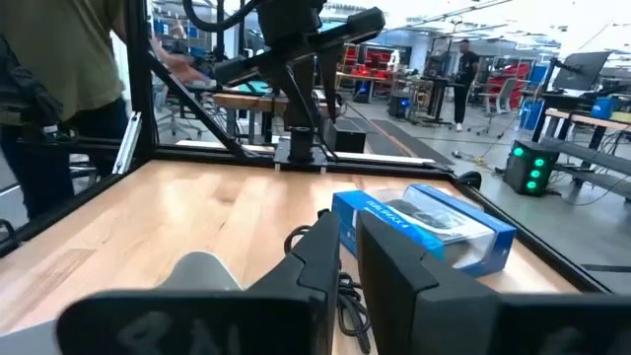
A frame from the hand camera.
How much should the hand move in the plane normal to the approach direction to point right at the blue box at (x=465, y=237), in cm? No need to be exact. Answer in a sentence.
To center the blue box at (x=465, y=237) on the tool axis, the gripper moves 18 centimetres to the right and 16 centimetres down.
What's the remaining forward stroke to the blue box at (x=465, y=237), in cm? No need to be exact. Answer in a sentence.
The blue box at (x=465, y=237) lies ahead of the gripper tips, along the gripper axis, by 25 centimetres.
